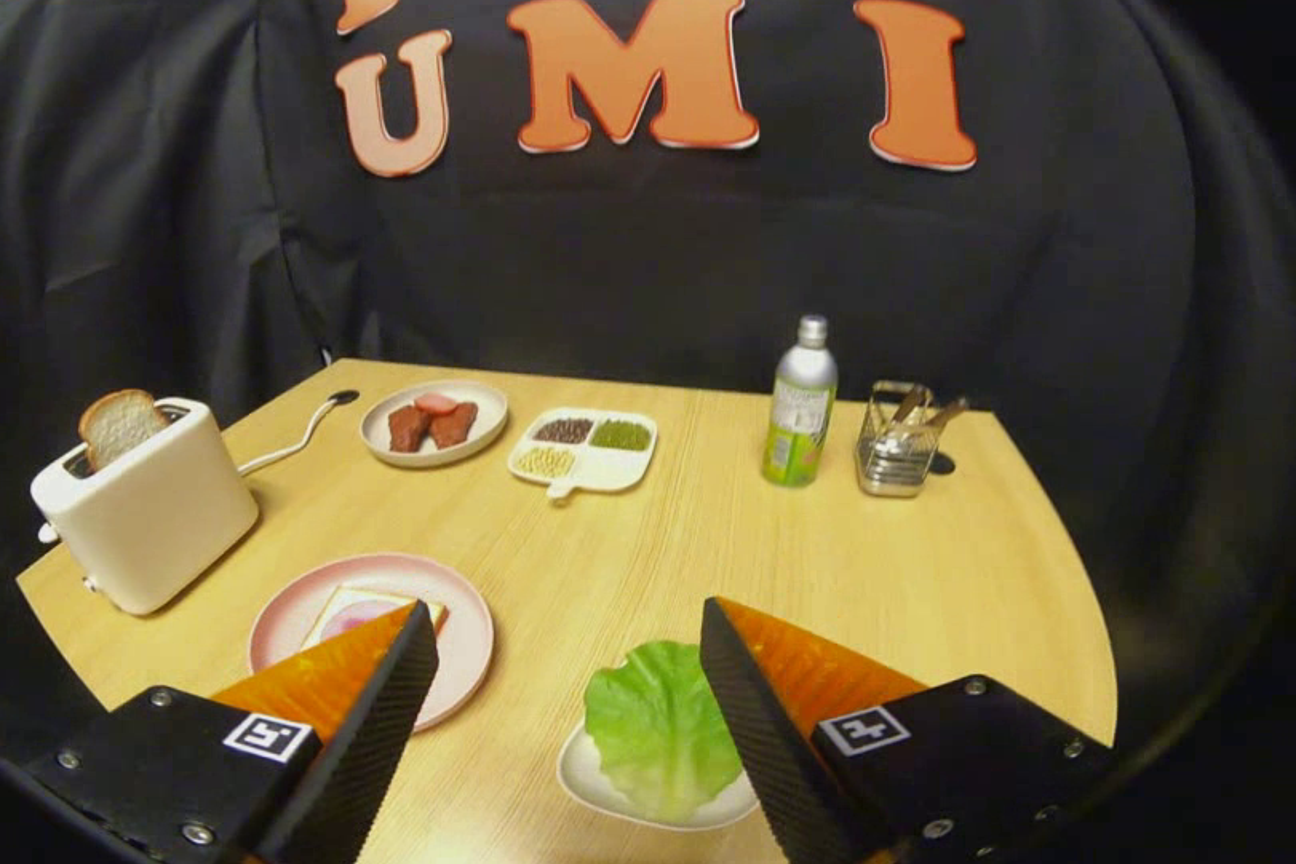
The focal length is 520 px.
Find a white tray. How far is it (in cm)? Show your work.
Location: (609, 468)
Edge pixels: (513, 447), (648, 462)
Span in the image = √((648 − 513)² + (462 − 447)²) = 136 px
True span ≈ 16.1 cm
Distance = focal length × true span / span in the image = 520 × 16.1 / 136 = 61.6 cm
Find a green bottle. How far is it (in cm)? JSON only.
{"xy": [807, 372], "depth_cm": 44.7}
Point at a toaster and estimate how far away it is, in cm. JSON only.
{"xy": [147, 516], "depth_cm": 35.0}
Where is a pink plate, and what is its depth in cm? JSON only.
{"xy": [397, 572], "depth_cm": 40.8}
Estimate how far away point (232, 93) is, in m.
0.865
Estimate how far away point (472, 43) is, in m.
0.694
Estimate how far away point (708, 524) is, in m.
0.479
